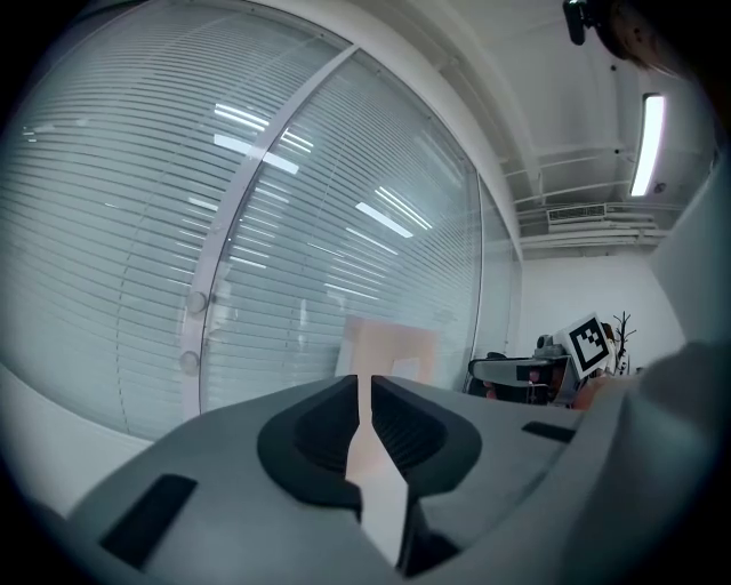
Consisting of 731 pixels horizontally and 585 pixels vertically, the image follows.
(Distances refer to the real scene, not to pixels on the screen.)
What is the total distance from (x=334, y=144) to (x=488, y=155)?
2.032m

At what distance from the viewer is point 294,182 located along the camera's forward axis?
32.1cm

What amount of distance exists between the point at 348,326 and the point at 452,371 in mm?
731

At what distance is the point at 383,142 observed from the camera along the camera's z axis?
0.476m

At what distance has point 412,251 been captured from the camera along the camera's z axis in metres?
0.551

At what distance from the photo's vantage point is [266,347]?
0.971 ft

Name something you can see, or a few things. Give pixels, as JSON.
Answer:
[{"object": "strip light", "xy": [651, 142]}]

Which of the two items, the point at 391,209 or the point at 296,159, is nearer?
the point at 296,159

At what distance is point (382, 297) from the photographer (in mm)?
474

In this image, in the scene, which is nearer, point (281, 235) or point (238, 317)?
point (238, 317)

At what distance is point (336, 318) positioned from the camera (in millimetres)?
390

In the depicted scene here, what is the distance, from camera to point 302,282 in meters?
0.343

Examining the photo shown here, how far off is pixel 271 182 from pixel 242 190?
0.073 m

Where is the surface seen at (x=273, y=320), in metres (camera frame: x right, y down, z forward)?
(-0.178, 0.055, 0.306)

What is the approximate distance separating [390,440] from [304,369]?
0.309m

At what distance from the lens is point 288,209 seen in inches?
12.55

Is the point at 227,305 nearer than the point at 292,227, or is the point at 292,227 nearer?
the point at 227,305

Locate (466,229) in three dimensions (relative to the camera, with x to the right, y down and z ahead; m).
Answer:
(0.540, -0.338, 0.821)
